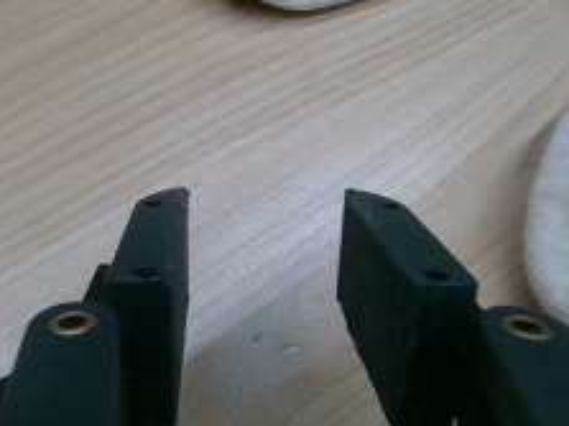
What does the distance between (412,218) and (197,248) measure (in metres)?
0.06

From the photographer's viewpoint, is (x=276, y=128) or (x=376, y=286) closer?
(x=376, y=286)

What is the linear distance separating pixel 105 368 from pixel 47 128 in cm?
10.9

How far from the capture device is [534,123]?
0.17m

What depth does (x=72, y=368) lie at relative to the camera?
0.192 feet

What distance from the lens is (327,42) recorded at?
0.18 metres

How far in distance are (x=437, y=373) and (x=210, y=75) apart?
11.7 cm

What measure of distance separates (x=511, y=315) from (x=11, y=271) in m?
0.10

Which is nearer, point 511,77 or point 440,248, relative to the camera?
point 440,248

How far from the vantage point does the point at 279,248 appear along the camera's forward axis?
5.27 inches

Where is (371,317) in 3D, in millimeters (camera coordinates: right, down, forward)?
(13, 16, 89)

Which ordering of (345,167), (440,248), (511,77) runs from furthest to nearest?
(511,77) > (345,167) > (440,248)

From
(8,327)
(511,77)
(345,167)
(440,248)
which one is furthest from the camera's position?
(511,77)

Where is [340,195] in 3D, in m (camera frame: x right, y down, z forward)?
(0.014, -0.005, 0.145)

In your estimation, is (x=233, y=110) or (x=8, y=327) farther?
(x=233, y=110)

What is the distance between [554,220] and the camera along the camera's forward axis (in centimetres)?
13.5

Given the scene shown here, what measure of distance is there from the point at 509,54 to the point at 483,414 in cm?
14.2

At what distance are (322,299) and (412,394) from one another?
50mm

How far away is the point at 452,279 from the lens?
7.5 centimetres

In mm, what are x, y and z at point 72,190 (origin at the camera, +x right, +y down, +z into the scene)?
(-55, -6, 137)

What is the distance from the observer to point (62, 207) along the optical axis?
0.439 ft

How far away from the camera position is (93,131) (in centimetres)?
14.9

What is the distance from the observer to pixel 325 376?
0.385ft
